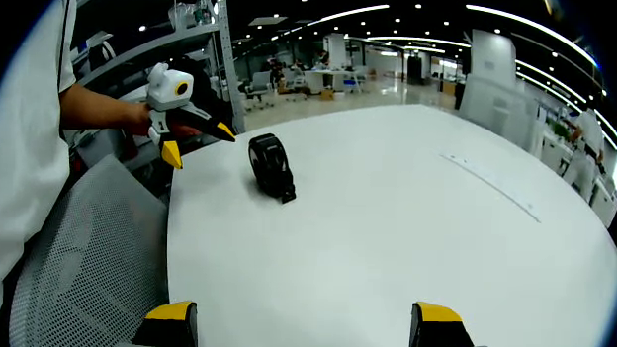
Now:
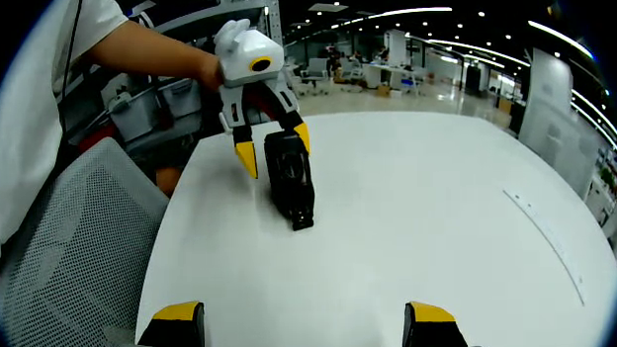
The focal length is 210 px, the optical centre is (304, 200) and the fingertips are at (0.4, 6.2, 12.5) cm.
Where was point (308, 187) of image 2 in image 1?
[287, 172]
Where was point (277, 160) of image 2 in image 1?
[264, 154]
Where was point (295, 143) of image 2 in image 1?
[274, 141]
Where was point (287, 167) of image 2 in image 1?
[273, 157]
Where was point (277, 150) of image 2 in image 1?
[262, 147]
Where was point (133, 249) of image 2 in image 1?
[146, 253]
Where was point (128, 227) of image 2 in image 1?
[138, 234]
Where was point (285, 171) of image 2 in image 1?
[272, 160]
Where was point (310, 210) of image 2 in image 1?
[292, 190]
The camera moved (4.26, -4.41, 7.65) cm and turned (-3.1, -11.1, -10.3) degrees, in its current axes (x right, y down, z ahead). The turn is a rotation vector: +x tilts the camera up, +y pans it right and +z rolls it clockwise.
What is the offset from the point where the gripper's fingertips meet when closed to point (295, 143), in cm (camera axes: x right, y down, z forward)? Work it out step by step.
Same point in image 1: (274, 141)
Lens distortion: small
Without the rotation = (274, 141) rotated by (3.1, 11.1, 10.3) degrees = (327, 128)
Shift in x = 327 - 295 = 32 px
Pixels from centre = 327 - 304 = 23 px
Depth = (focal length * move right - pixels from centre * move ahead) / shift = (210 * 4.26 - 23 * 7.65) / 32 = (894.6 - 175.95) / 32 = 718.65 / 32 = 22.5 cm
Right of the camera = (x - centre x) * depth / focal length = (295 - 304) * 22.5 / 210 = -1.0 cm
Down from the camera = (y - centre y) * depth / focal length = (143 - 200) * 22.5 / 210 = -6.1 cm
Offset = (right, down, depth) - fingertips = (-1.0, -6.1, 22.5) - (0.4, 6.2, 12.5) = (-1.4, -12.3, 10.0) cm
Would the fingertips close on that exact spot? no
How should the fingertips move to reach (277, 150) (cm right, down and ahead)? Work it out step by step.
Same point in image 1: (262, 147)
Lens distortion: small
Without the rotation = (262, 147) rotated by (3.1, 11.1, 10.3) degrees = (314, 133)
Shift in x = 314 - 277 = 37 px
Pixels from centre = 314 - 304 = 10 px
Depth = (focal length * move right - pixels from centre * move ahead) / shift = (210 * 4.26 - 10 * 7.65) / 37 = (894.6 - 76.5) / 37 = 818.1 / 37 = 22.1 cm
Right of the camera ≈ -2.9 cm
Down from the camera ≈ -5.4 cm
Offset = (right, down, depth) - fingertips = (-2.9, -5.4, 22.1) - (0.4, 6.2, 12.5) = (-3.3, -11.6, 9.6) cm
Would the fingertips close on that exact spot? no
